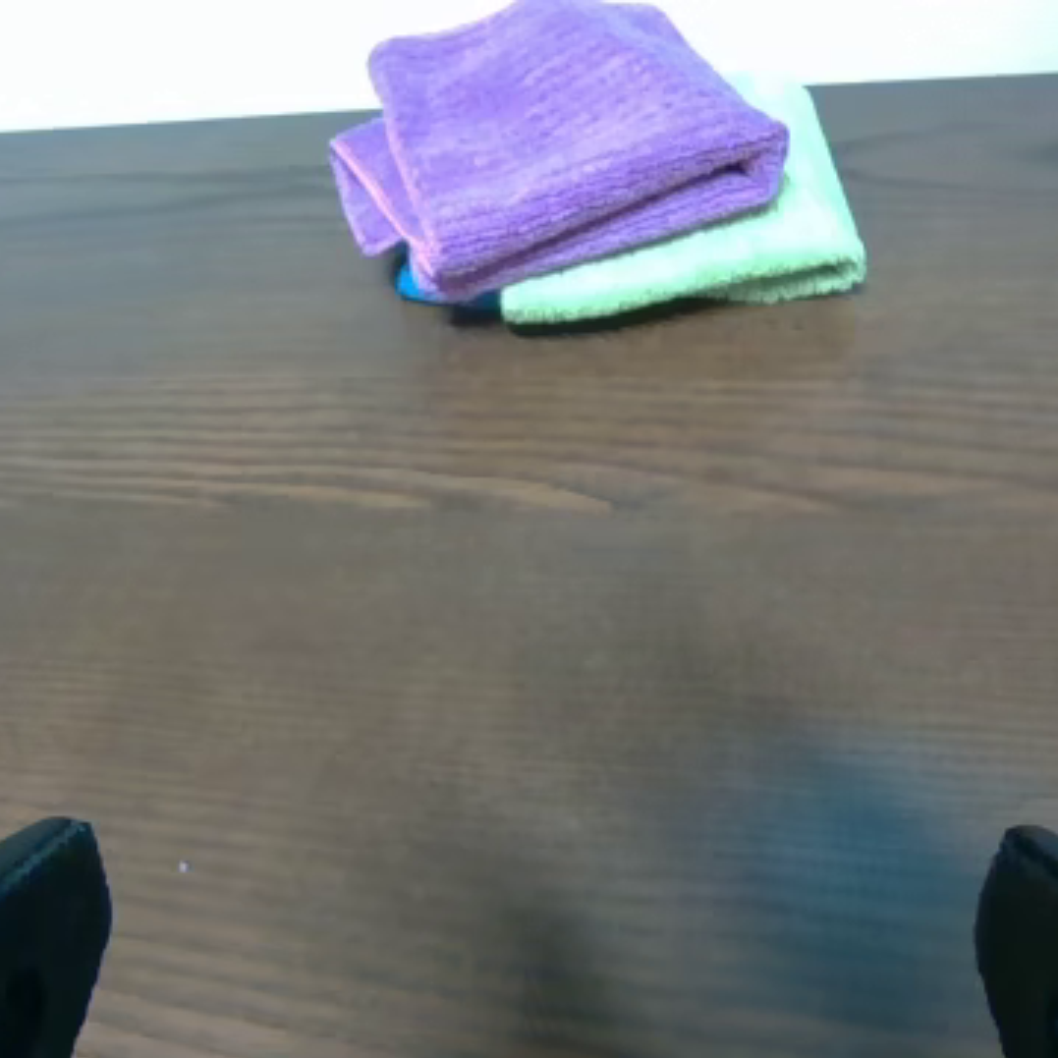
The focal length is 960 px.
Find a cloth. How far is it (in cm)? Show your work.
Location: (561, 145)
Endpoints: (340, 196), (720, 80)
Apparent size = √((720 - 340)² + (196 - 80)²) = 397 px
Physical size ≈ 15.7 cm
Depth = focal length × physical size / apparent size = 960 × 15.7 / 397 = 38.0 cm
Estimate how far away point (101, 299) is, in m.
0.458
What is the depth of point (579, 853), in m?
0.238
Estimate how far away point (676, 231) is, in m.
0.370
